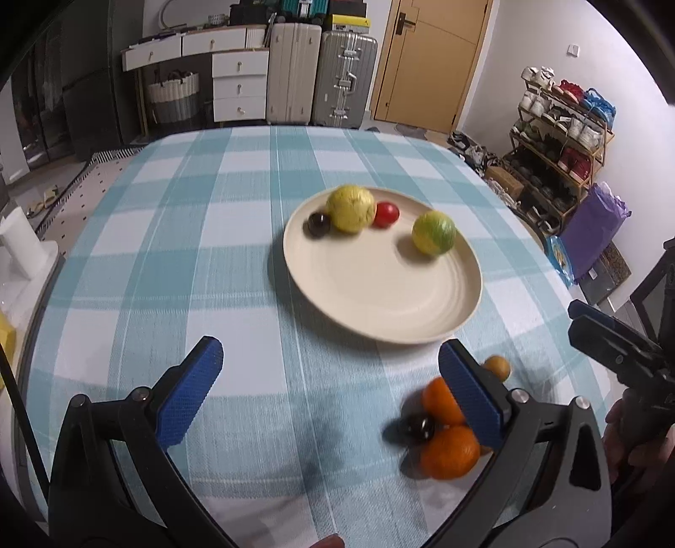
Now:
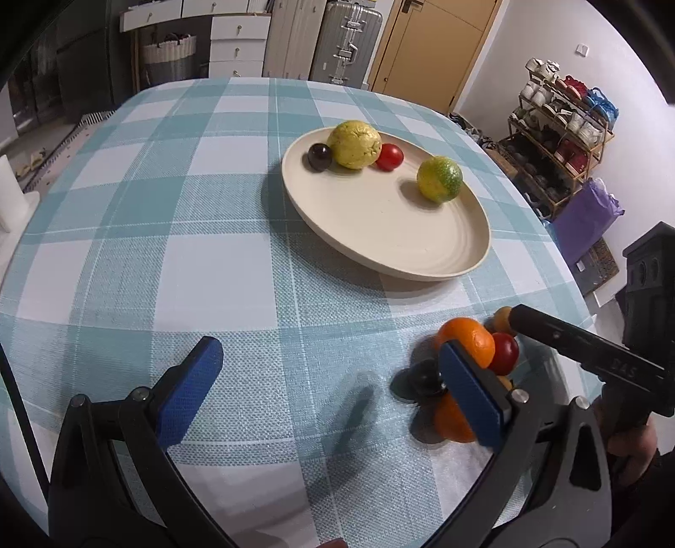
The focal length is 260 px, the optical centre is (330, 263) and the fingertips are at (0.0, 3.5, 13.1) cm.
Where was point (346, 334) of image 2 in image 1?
[345, 393]
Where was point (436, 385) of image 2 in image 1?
[421, 434]
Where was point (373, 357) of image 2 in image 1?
[369, 411]
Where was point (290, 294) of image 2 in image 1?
[296, 362]
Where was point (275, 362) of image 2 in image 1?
[286, 419]
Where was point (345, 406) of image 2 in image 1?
[344, 451]
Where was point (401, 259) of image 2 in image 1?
[394, 322]
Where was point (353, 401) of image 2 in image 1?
[351, 447]
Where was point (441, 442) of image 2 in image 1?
[427, 479]
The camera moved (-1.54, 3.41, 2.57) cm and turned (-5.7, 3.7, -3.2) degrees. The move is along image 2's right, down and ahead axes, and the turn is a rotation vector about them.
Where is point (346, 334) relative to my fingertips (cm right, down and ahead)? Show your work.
In image 1: (345, 393)
Lens distortion: too large to triangulate
Depth by eye: about 15.5 cm
Right of the camera: about 1.0 cm
Down from the camera: about 4.4 cm
Offset = (right, down, depth) - fingertips = (1.0, 4.4, 15.5) - (0.0, 3.5, 13.1) = (1.0, 0.9, 2.4) cm
Would closing now pinch that exact spot? no
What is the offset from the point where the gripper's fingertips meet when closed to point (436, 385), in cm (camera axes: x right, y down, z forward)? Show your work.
In image 1: (421, 434)
Lens distortion: significant, but it mostly cancels in the depth
Corrected for the turn = (421, 434) rotated by (5.7, -3.7, 3.2) degrees = (390, 400)
Disparity in x = 390 - 436 = -46 px
Pixels from centre = 390 - 330 = 60 px
Depth = (focal length * move right - pixels from centre * move ahead) / disparity = (260 * (-1.54) - 60 * 2.57) / (-46) = (-400.4 - 154.2) / (-46) = -554.6 / (-46) = 12.1 cm
Right of the camera: about 5.7 cm
Down from the camera: about 6.6 cm
Offset = (right, down, depth) - fingertips = (5.7, 6.6, 12.1) - (0.0, 3.5, 13.1) = (5.7, 3.1, -1.0) cm
Would closing now pinch that exact spot? no
